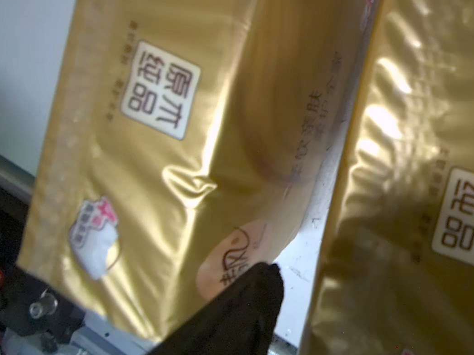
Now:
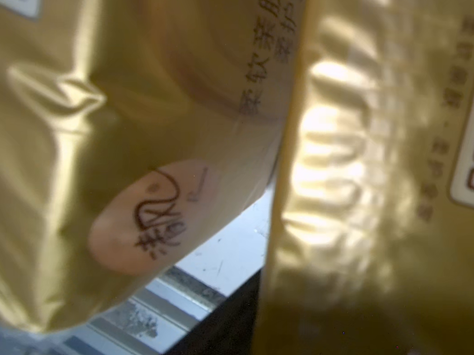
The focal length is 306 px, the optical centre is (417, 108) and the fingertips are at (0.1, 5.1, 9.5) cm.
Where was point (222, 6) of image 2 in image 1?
[286, 115]
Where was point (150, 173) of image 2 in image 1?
[234, 231]
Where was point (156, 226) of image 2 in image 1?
[233, 267]
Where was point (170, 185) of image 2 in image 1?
[245, 238]
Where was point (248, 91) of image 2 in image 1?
[295, 165]
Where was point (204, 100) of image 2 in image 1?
[269, 178]
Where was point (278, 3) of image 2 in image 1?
[318, 104]
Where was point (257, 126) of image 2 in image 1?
[298, 188]
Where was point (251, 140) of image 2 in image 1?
[294, 199]
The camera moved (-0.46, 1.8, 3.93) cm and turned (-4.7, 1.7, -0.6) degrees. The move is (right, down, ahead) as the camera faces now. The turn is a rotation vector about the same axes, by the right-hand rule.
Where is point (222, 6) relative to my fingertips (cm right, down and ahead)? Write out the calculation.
Same point in image 1: (286, 115)
Lens distortion: small, but non-square pixels can throw off triangulation
Depth by eye ≈ 8.3 cm
Right of the camera ≈ -5.3 cm
Down from the camera ≈ -2.6 cm
From the fingertips = (right, down, depth) − fingertips = (-5.3, -2.6, 8.3) − (0.1, 5.1, 9.5) = (-5.4, -7.7, -1.2) cm
Between the fingers? no
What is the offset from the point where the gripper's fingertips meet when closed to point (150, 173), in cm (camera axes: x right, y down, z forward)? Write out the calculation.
Same point in image 1: (234, 231)
Lens distortion: small
Without the rotation = (234, 231) rotated by (4.7, -1.7, 0.6) degrees = (226, 203)
Disparity in x = 226 − 150 = 76 px
Pixels from centre = 226 − 417 = -191 px
Depth = (focal length × move right − pixels from centre × move ahead) ÷ disparity = (306 × (-0.46) − (-191) × 3.93) ÷ 76 = (-140.76 − (-750.63)) ÷ 76 = 609.87 ÷ 76 = 8.0 cm
Right of the camera = (x − centre x) × depth ÷ focal length = (150 − 417) × 8.0 ÷ 306 = -7.0 cm
Down from the camera = (y − centre y) × depth ÷ focal length = (173 − 108) × 8.0 ÷ 306 = 1.7 cm
From the fingertips = (right, down, depth) − fingertips = (-7.0, 1.7, 8.0) − (0.1, 5.1, 9.5) = (-7.1, -3.4, -1.5) cm
Between the fingers? no
